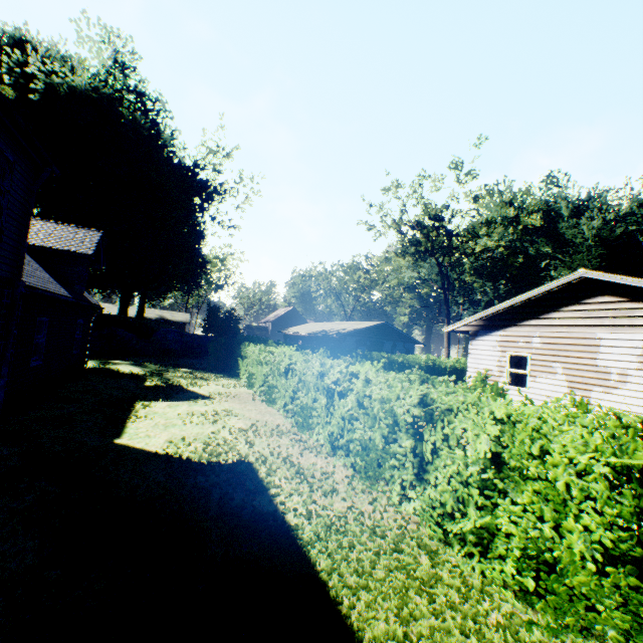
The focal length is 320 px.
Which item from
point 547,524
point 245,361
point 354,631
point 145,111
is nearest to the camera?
point 354,631

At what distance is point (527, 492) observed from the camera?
13.1 ft

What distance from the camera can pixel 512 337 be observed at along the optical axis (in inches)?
565

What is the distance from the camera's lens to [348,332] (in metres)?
35.0

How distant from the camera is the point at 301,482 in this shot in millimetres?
6426

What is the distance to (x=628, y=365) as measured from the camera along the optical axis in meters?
10.7

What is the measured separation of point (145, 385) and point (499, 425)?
48.8 ft

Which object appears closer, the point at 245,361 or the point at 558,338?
the point at 558,338

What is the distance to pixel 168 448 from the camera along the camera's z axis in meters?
7.44

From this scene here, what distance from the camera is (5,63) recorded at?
103 feet

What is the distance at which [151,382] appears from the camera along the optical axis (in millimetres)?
15641

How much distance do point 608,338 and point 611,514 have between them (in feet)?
35.4

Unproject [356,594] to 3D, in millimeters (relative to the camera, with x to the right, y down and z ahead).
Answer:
(404, 3182, 3750)

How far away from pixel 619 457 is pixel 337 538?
374 cm

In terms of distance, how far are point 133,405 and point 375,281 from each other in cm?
6102

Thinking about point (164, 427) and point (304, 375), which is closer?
point (164, 427)

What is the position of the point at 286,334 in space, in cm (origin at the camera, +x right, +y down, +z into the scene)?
(-564, 204, 5234)

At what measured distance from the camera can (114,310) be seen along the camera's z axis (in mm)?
61969

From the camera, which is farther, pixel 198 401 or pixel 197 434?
pixel 198 401

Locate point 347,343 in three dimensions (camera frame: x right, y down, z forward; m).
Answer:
(2.84, 2.39, 35.59)

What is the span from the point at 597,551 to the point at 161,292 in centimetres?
6810

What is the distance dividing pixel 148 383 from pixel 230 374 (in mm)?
5943

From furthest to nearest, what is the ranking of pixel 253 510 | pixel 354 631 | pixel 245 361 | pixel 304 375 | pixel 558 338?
pixel 245 361 → pixel 558 338 → pixel 304 375 → pixel 253 510 → pixel 354 631
